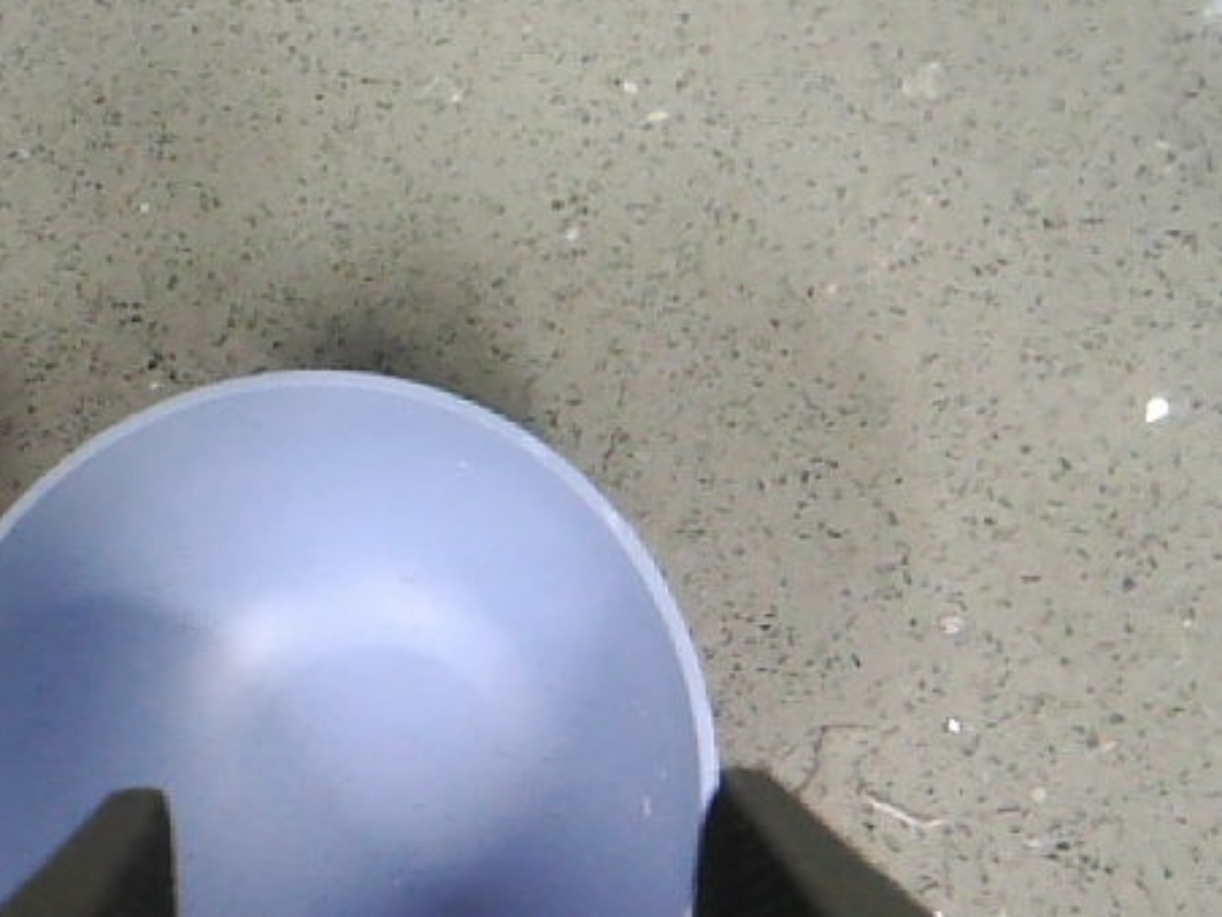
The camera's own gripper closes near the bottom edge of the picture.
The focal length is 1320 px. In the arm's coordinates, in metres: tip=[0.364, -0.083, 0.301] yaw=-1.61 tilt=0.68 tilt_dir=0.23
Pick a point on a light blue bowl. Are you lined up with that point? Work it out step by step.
Light blue bowl: pixel (317, 604)
Spot straight below the gripper: (609, 888)
Gap right in the image ≈ -0.066 m
Gap up in the image ≈ 0.065 m
Image right, in the arm's axes = (cos(yaw), sin(yaw)) = (cos(-1.61), sin(-1.61)) = (-0.039, -0.999)
Image up, in the arm's axes = (-sin(yaw), cos(yaw)) = (0.999, -0.039)
Move = gap right × image right + gap up × image up = -0.066 × (-0.039, -0.999) + 0.065 × (0.999, -0.039) = (0.068, 0.063) m
Goal = tip + move = (0.364, -0.083) + (0.068, 0.063) = (0.432, -0.020) m
Distance to move = √(0.068² + 0.063²) = 0.093 m
Lined up (within 0.02 m)? 0.093 ≥ 0.02, so no
